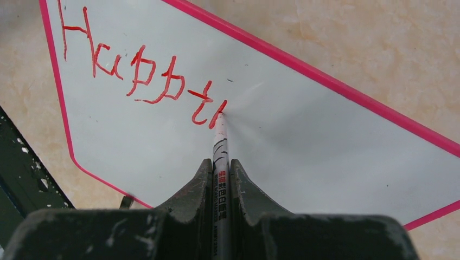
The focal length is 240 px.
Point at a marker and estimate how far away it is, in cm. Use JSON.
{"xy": [221, 244], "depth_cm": 8.6}
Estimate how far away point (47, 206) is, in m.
0.360
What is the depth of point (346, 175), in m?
0.183
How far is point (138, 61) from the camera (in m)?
0.187
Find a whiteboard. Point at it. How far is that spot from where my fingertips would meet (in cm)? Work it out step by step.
Where the fingertips would meet: at (224, 164), depth: about 14.9 cm
Whiteboard: at (337, 156), depth: about 17.6 cm
Ahead = object depth - fingertip depth = 17.6 - 14.9 = 2.7 cm
Right of the fingertips: about 8.5 cm
Down from the fingertips: about -0.2 cm
Distance = sqrt(ahead^2 + right^2 + down^2) = sqrt(2.7^2 + 8.5^2 + (-0.2)^2) = 8.9 cm
